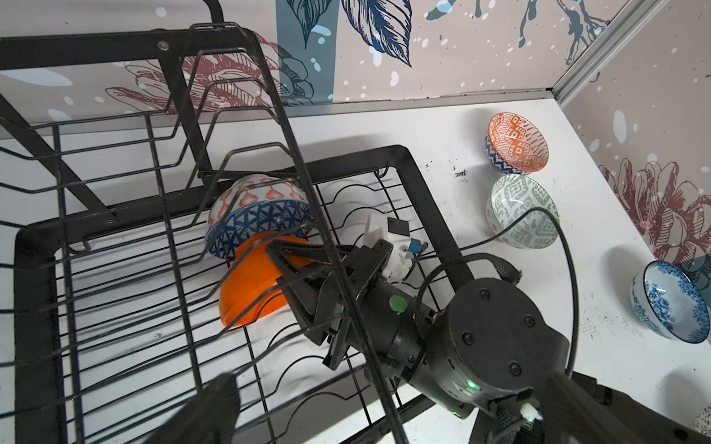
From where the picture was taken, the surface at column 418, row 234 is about 445 mm away.
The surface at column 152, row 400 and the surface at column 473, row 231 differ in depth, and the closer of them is the surface at column 152, row 400.
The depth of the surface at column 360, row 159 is 430 mm.
